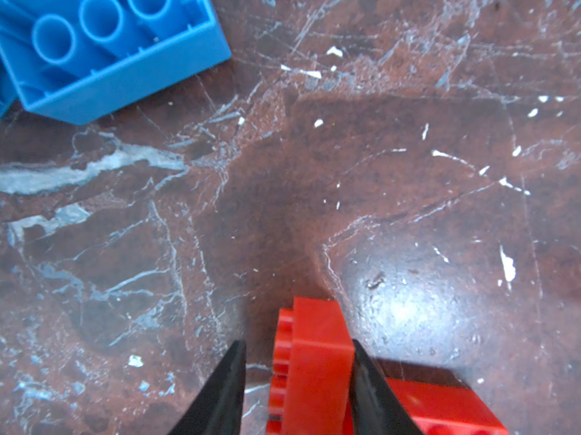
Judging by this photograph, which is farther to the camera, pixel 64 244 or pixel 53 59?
pixel 64 244

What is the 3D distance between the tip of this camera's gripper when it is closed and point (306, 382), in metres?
0.020

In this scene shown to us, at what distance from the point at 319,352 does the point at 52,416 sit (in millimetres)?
134

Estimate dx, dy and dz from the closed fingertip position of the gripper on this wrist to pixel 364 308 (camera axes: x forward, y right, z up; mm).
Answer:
(11, 31, 14)

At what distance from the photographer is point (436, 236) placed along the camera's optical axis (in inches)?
3.96

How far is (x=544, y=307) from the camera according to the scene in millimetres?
103

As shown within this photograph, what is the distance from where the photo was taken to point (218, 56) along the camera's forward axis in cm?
8.6

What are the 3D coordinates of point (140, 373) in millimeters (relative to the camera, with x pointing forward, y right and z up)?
(112, -67, -65)

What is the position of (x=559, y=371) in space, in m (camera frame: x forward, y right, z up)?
(0.106, 0.119, -0.064)

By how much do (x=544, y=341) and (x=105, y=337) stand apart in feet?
0.632

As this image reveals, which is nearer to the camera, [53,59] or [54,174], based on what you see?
[53,59]

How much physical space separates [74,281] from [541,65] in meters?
0.207

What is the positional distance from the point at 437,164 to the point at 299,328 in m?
0.080

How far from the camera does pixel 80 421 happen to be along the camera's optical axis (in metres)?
0.115

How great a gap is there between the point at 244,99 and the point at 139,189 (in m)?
0.055

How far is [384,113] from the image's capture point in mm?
96

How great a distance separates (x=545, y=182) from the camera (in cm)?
9.7

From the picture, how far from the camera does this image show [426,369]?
107 mm

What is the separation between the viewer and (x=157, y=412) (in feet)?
0.372

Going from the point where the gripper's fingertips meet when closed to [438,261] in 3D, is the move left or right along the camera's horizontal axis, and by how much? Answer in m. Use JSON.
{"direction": "right", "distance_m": 0.061}

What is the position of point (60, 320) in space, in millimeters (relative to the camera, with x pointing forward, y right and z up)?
(110, -101, -42)

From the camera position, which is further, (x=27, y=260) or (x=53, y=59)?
(x=27, y=260)

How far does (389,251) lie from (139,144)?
4.35 inches

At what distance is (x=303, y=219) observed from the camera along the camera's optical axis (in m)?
0.102

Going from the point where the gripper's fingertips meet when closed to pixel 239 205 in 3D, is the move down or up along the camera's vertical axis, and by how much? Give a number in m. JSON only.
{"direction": "up", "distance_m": 0.055}
